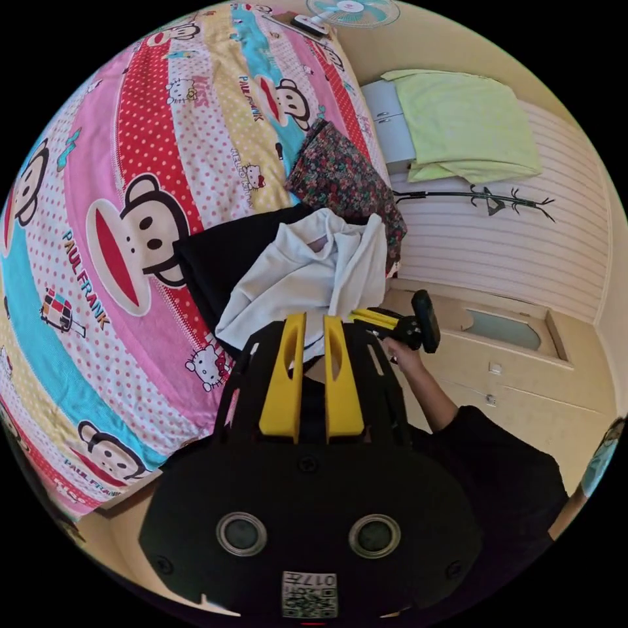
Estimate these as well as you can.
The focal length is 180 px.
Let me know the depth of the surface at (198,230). 317 mm
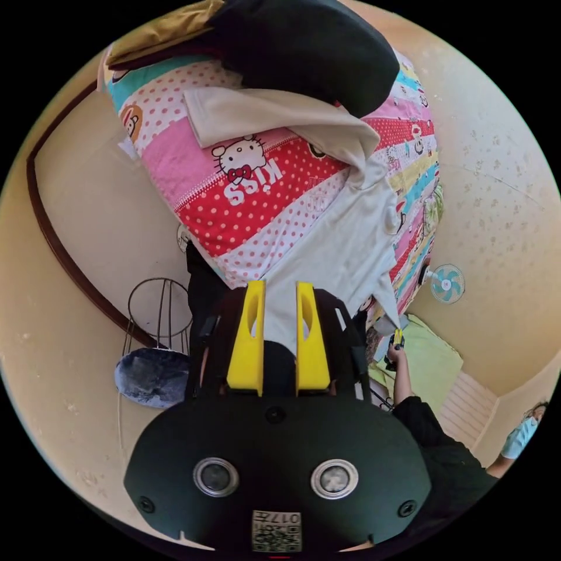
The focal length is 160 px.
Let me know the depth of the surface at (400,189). 489 mm
